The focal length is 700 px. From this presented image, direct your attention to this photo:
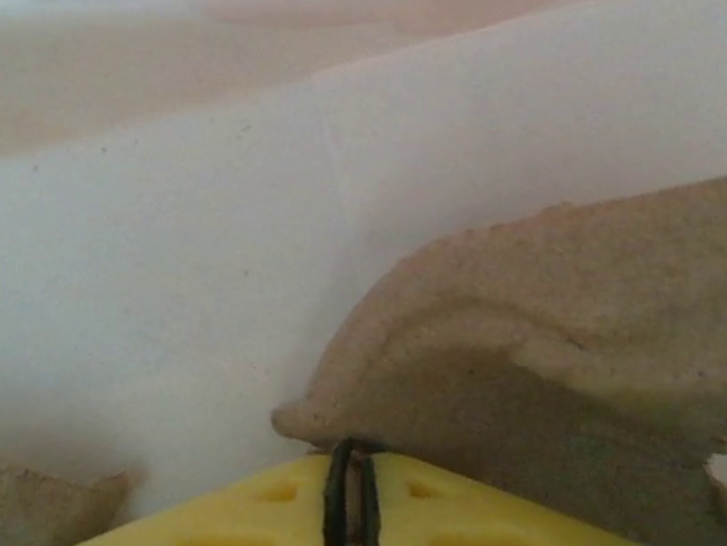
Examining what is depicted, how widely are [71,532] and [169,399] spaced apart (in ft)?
0.08

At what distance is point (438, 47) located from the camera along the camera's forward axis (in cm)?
9.7

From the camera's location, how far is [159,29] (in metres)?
0.09

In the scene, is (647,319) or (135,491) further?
(135,491)

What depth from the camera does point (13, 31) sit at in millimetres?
93

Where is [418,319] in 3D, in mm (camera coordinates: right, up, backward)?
(7, -6, -94)

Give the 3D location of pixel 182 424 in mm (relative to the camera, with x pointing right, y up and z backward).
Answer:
(-28, -23, -106)

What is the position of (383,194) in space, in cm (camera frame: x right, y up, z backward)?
(0.3, 1.1, -10.1)

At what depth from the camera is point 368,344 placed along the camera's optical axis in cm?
9.6

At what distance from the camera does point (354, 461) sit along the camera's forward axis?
9.3cm

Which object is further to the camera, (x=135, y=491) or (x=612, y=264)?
(x=135, y=491)

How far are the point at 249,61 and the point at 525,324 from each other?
0.05m

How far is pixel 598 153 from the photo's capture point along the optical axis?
0.333 feet

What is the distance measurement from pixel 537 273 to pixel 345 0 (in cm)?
4.6

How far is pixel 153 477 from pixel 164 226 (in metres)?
0.04

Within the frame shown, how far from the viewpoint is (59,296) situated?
10.1 centimetres

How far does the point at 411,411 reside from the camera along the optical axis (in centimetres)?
9.7

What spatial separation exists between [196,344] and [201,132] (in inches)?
1.23

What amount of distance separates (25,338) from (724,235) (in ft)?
0.31

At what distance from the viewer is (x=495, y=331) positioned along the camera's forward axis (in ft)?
0.30
